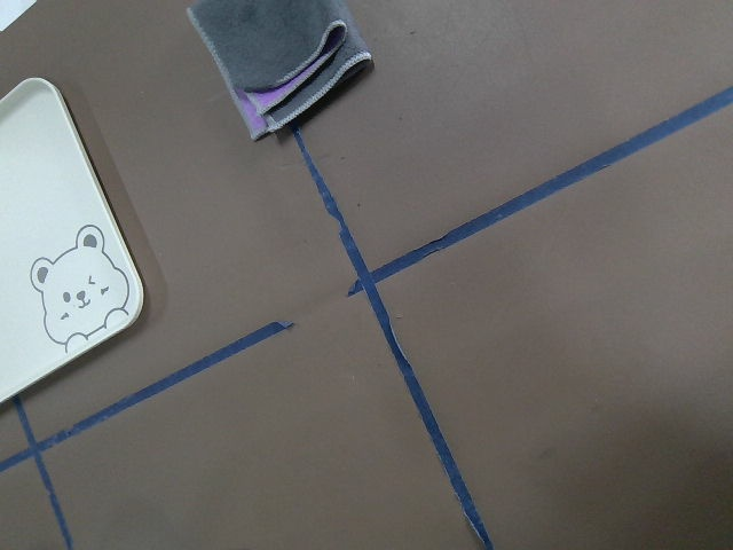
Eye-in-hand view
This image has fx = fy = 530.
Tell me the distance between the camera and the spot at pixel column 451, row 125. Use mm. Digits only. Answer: 399
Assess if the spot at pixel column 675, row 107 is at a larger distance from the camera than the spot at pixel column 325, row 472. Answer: No
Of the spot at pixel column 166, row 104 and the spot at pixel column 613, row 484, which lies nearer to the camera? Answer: spot at pixel column 613, row 484
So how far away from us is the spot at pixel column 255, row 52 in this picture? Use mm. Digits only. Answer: 437
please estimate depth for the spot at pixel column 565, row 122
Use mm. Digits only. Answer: 374
